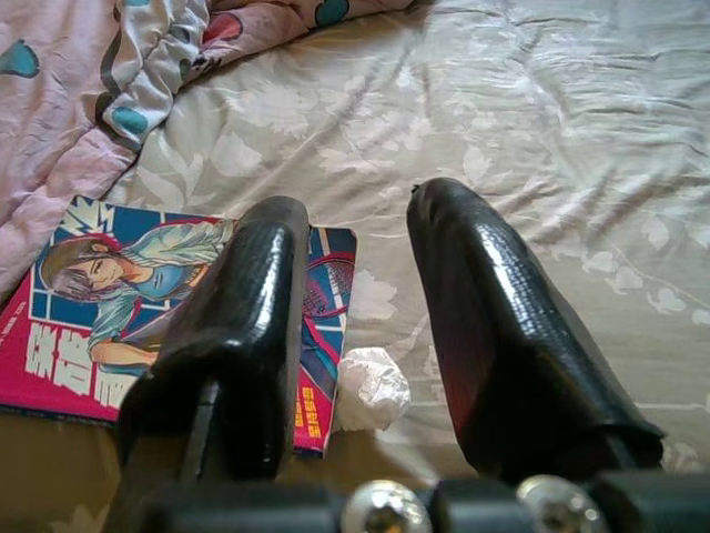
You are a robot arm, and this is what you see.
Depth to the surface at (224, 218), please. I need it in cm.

32.8

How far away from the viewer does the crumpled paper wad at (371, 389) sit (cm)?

22.6

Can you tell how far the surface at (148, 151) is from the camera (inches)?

15.1

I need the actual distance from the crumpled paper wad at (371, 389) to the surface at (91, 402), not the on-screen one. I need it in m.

0.157

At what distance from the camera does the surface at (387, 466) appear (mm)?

254

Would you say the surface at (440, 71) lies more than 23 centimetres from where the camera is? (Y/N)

Y.

